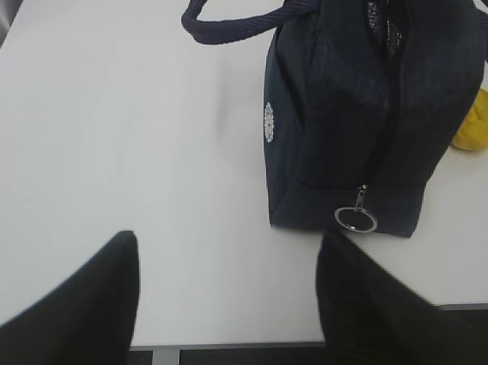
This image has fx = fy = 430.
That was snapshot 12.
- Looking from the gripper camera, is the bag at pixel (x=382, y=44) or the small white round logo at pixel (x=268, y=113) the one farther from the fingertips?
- The small white round logo
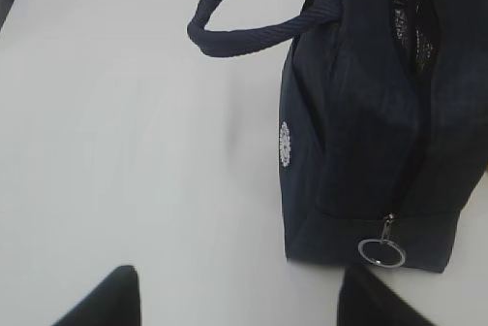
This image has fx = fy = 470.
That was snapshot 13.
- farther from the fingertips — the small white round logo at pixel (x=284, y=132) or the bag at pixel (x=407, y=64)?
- The small white round logo
